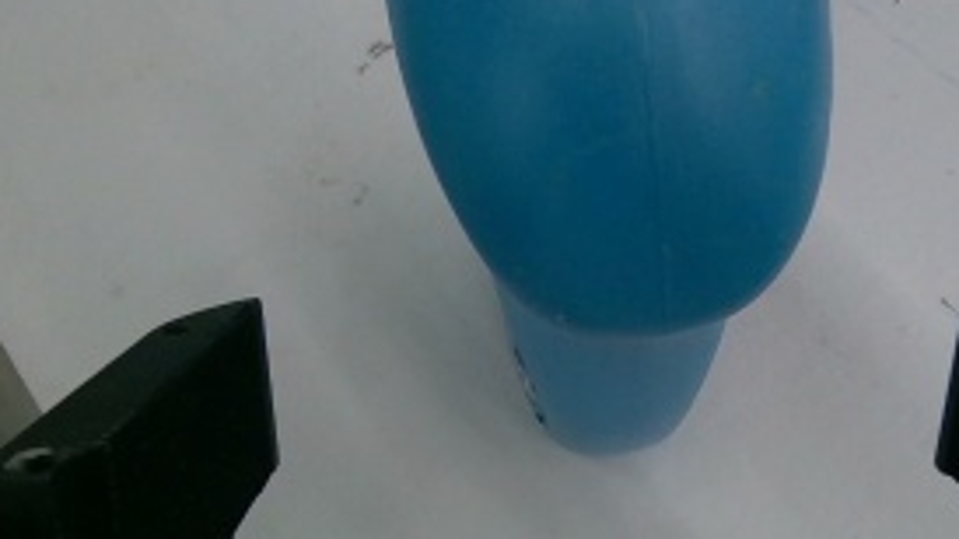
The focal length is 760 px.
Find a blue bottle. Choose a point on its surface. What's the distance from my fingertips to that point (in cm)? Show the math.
Where the fingertips would meet: at (594, 333), depth ≈ 11.2 cm
Blue bottle: at (610, 19), depth ≈ 7.6 cm
Forward = object depth - fingertip depth = 7.6 - 11.2 = -3.6 cm
Right of the fingertips ≈ -0.1 cm
Down from the fingertips ≈ -3.3 cm
Total distance = √(forward² + right² + down²) = √((-3.6)² + (-0.1)² + (-3.3)²) = 4.9 cm
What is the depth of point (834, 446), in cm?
22.2
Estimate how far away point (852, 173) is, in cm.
24.9
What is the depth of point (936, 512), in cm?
21.5
